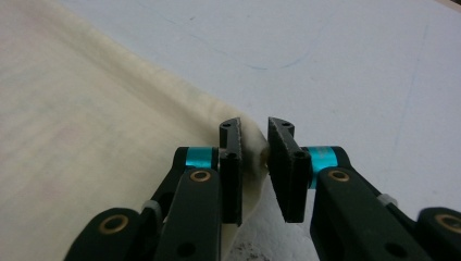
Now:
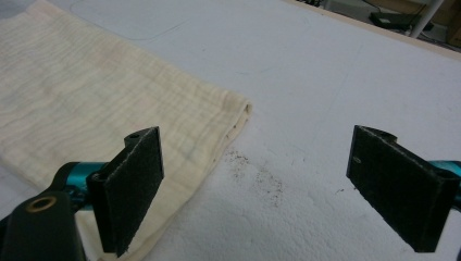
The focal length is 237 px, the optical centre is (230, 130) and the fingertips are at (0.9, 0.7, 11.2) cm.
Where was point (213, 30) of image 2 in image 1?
out of view
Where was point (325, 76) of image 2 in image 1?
[384, 80]
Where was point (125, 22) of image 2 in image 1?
out of view
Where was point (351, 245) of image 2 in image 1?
out of view
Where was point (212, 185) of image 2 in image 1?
out of view
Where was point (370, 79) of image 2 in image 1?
[448, 88]
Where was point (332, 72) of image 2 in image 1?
[392, 72]
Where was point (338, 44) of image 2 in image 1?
[396, 21]
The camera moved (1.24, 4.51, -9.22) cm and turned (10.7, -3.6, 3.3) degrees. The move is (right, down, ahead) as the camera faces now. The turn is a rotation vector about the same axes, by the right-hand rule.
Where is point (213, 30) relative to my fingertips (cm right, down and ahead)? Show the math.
In image 1: out of view, so can't triangulate
Depth ≈ 29.2 cm
Right of the camera = (x − centre x) × depth / focal length = (213 − 230) × 29.2 / 237 = -2.1 cm
Down from the camera = (y − centre y) × depth / focal length = (30 − 130) × 29.2 / 237 = -12.3 cm
Offset = (right, down, depth) − fingertips = (-2.1, -12.3, 29.2) − (0.9, 0.7, 11.2) = (-3.0, -13.0, 18.0) cm
Between the fingers? no
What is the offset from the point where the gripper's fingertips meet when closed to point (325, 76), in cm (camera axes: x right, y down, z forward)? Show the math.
In image 1: (384, 80)
Lens distortion: small
Corrected for the turn = (384, 80) rotated by (-10.7, 3.6, -3.3) degrees = (400, 115)
Disparity in x = 400 − 325 = 75 px
Pixels from centre = 400 − 230 = 170 px
Depth = (focal length × move right − pixels from centre × move ahead) / disparity = (237 × 1.24 − 170 × (-9.22)) / 75 = (293.88 − (-1567.4)) / 75 = 1861.28 / 75 = 24.8 cm
Right of the camera = (x − centre x) × depth / focal length = (325 − 230) × 24.8 / 237 = 9.9 cm
Down from the camera = (y − centre y) × depth / focal length = (76 − 130) × 24.8 / 237 = -5.7 cm
Offset = (right, down, depth) − fingertips = (9.9, -5.7, 24.8) − (0.9, 0.7, 11.2) = (9.0, -6.4, 13.6) cm
Between the fingers? no
